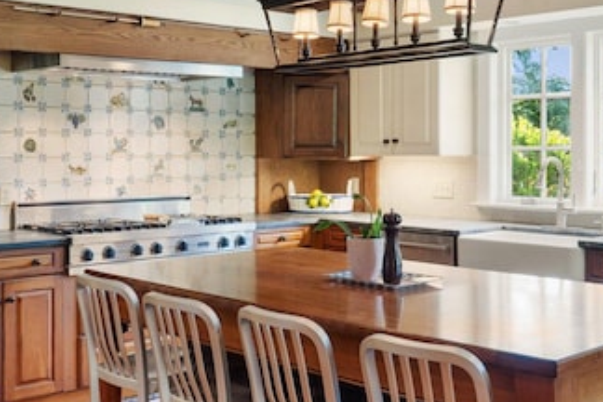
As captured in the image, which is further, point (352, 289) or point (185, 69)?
point (185, 69)

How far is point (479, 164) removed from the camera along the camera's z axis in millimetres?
5560

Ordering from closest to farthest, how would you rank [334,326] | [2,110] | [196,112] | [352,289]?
[334,326] → [352,289] → [2,110] → [196,112]

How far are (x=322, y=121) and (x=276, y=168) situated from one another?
50 cm

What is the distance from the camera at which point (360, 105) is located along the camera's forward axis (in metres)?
5.89

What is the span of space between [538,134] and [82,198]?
2.77 metres

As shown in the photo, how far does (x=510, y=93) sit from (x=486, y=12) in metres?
0.60

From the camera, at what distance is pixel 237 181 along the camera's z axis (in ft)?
19.4

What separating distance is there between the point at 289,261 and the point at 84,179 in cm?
197

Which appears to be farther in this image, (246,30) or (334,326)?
(246,30)

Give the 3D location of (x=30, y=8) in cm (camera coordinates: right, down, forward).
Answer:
(-139, -99, 443)

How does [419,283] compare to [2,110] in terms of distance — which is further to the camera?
[2,110]

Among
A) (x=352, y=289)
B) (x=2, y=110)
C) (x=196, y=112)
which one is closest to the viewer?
(x=352, y=289)

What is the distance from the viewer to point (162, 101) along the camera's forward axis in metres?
5.46

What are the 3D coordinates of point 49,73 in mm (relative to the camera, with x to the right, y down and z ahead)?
(-1412, -715, 4858)

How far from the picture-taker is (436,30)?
5.31 meters

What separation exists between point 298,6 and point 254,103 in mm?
2872

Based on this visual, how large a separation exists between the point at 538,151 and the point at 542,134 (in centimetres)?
10

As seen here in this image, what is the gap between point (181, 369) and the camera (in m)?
2.70

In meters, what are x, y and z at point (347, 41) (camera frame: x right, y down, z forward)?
(0.17, -0.59, 3.21)

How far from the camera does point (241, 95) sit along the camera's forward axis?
19.4 ft

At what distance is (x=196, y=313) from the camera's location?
97.3 inches

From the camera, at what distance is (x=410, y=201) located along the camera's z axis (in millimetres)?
5976
